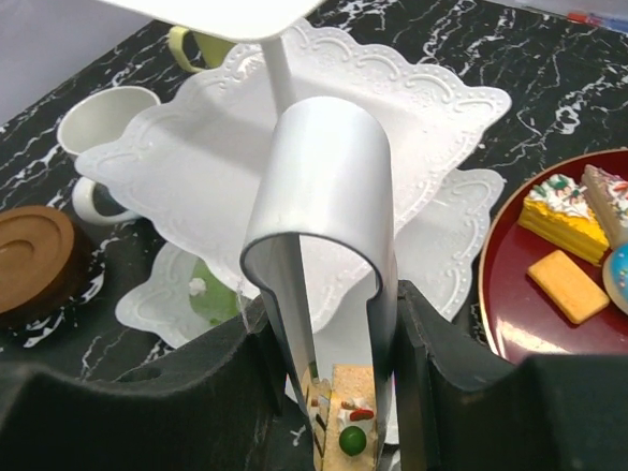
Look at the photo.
The z-distance from the camera to pixel 605,276 is 33 cm.
The z-distance from the camera to pixel 596,99 is 46 cm.
The z-distance from the camera to pixel 179,121 is 32 cm.
The z-distance from the camera to pixel 208,425 is 7 cm.
The z-distance from the camera to pixel 619,175 is 39 cm.
The z-distance from the camera to pixel 501,167 is 43 cm.
The 3D distance between pixel 596,99 and pixel 241,377 comes to 52 cm.
